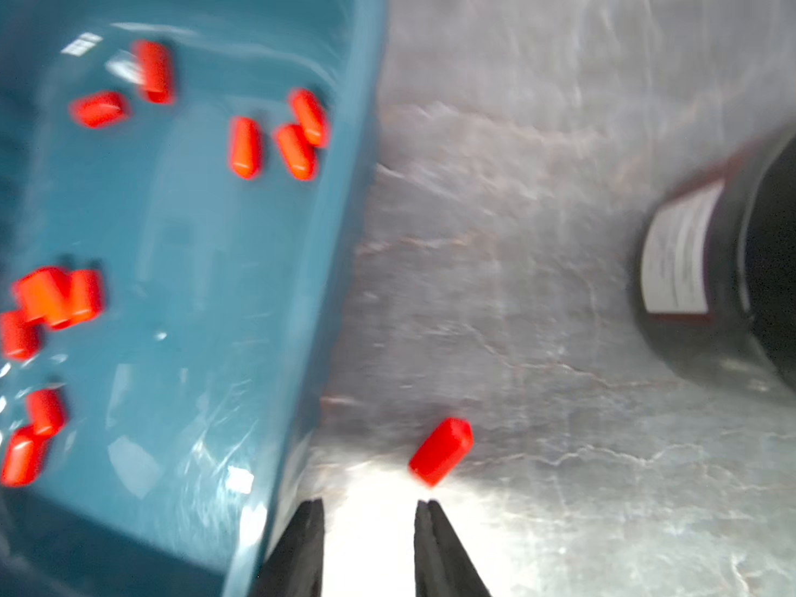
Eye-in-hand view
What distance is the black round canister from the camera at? Depth: 6.3 centimeters.
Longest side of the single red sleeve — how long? I'd guess 2.6 centimeters.
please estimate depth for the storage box About 14.1 centimeters from the camera.
